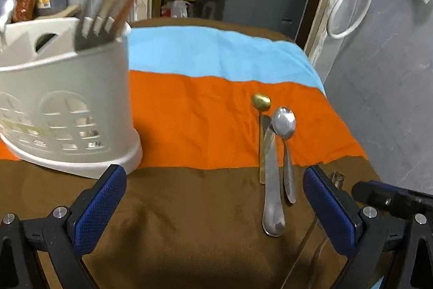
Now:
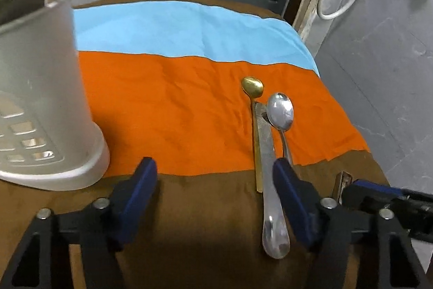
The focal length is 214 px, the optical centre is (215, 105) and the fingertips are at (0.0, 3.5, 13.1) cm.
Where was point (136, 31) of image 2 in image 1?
[163, 53]
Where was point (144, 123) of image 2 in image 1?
[170, 129]
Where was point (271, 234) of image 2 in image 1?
[270, 216]
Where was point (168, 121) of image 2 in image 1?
[189, 128]
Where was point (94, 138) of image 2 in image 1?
[133, 136]
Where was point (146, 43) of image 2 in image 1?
[172, 64]
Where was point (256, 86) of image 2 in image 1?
[264, 101]
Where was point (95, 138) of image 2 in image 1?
[134, 136]
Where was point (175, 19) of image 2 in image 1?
[195, 43]
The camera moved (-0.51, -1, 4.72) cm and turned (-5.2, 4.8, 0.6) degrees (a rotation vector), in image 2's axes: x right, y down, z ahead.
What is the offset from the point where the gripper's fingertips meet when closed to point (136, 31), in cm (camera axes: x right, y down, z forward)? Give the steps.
Match in image 1: (163, 53)
Lens distortion: too large to triangulate
Estimated depth ≈ 26.7 cm
Right of the camera ≈ -10.8 cm
Down from the camera ≈ -10.2 cm
Offset = (right, down, depth) − fingertips = (-10.8, -10.2, 26.7) − (0.0, 3.5, 13.1) = (-10.8, -13.7, 13.6) cm
Between the fingers? no
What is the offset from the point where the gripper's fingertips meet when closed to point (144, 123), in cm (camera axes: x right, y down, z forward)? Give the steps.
Match in image 1: (170, 129)
Lens distortion: small
Without the rotation = (170, 129) rotated by (5.2, -4.8, -0.6) degrees = (151, 110)
Parallax in y = 110 − 123 = -13 px
Pixels from centre = 110 − 105 = 5 px
Depth = (focal length × move down − pixels from centre × move ahead) ÷ parallax = (214 × (-1) − 5 × 4.72) ÷ (-13) = (-214 − 23.6) ÷ (-13) = -237.6 ÷ (-13) = 18.3 cm
Right of the camera ≈ -6.3 cm
Down from the camera ≈ 1.6 cm
Offset = (right, down, depth) − fingertips = (-6.3, 1.6, 18.3) − (0.0, 3.5, 13.1) = (-6.3, -1.9, 5.2) cm
Between the fingers? no
